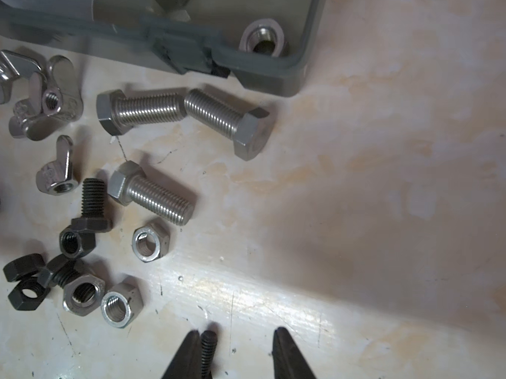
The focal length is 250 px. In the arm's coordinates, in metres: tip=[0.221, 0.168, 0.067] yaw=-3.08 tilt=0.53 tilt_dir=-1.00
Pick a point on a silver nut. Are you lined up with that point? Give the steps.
Silver nut: pixel (150, 237)
Going straight down, the gripper lands at: (268, 293)
Error right in the picture ≈ -0.080 m
Error up in the picture ≈ 0.029 m
Picture right, in the arm's axes = (cos(yaw), sin(yaw)) = (cos(-3.08), sin(-3.08)) = (-0.998, -0.062)
Picture up, in the arm's axes = (-sin(yaw), cos(yaw)) = (0.062, -0.998)
Move = error right * picture right + error up * picture up = -0.080 * (-0.998, -0.062) + 0.029 * (0.062, -0.998) = (0.082, -0.024) m
New position = tip + move = (0.221, 0.168) + (0.082, -0.024) = (0.303, 0.144) m
Length of the move = sqrt(0.082^2 + (-0.024)^2) = 0.085 m
Lined up (within 0.02 m)? 0.085 >= 0.02, so no
